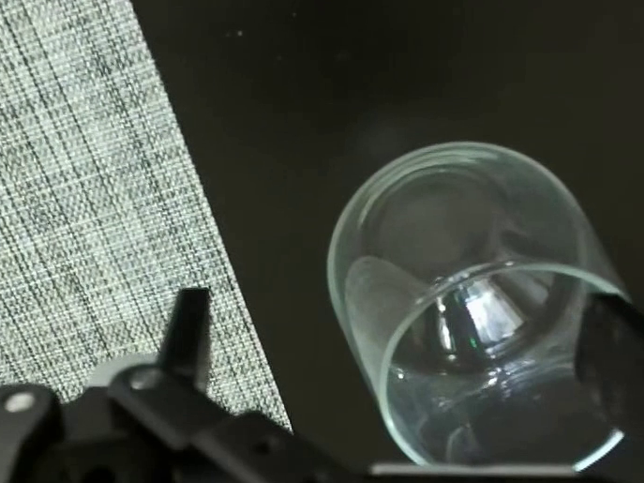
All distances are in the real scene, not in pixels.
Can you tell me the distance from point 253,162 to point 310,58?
45 millimetres

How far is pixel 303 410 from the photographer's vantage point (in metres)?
0.315

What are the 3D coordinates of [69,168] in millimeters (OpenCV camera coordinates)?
(-100, -29, 265)

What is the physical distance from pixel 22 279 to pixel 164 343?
0.182m

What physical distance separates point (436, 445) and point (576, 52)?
15.1 cm

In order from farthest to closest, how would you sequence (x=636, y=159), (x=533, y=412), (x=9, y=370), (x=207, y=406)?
(x=9, y=370), (x=636, y=159), (x=533, y=412), (x=207, y=406)

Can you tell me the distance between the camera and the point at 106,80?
253mm

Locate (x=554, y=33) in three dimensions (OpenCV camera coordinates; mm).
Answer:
(83, -75, 255)

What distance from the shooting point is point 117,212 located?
10.76 inches

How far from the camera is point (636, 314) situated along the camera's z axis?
0.487ft

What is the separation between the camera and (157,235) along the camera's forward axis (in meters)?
0.278

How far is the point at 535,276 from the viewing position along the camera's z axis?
0.247 meters

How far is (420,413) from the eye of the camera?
22.0 centimetres

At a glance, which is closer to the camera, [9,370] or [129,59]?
[129,59]

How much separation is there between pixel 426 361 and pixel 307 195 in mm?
79

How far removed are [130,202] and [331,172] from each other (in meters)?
0.081

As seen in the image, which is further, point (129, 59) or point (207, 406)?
point (129, 59)

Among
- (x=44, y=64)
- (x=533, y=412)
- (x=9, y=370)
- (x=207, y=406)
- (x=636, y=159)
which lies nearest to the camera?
(x=207, y=406)

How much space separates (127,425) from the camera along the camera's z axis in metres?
0.108

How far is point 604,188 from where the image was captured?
0.918 ft

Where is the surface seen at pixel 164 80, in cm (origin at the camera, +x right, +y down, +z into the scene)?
(-5.9, -6.1, 25.4)

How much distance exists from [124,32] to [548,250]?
0.169 metres

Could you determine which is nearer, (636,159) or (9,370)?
(636,159)
